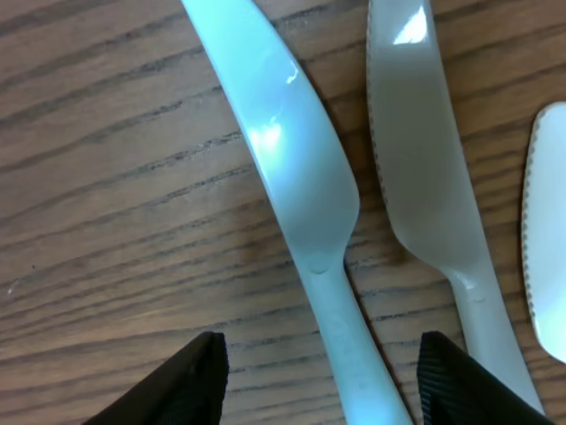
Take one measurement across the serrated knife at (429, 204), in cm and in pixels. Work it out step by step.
Physical span ≈ 2.4 cm
Endpoints: (388, 216), (473, 193)
Span in pixels = √((473 − 388)² + (216 − 193)²) = 88 px
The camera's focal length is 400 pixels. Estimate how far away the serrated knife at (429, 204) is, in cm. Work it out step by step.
Distance from the camera = focal length × physical span / span in pixels = 400 × 2.4 / 88 = 10.9 cm
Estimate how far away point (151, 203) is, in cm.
10.8
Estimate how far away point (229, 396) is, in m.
0.129
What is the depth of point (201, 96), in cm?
10.0
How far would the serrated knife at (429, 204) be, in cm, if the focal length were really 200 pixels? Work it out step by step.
Distance from the camera = focal length × physical span / span in pixels = 200 × 2.4 / 88 = 5.5 cm
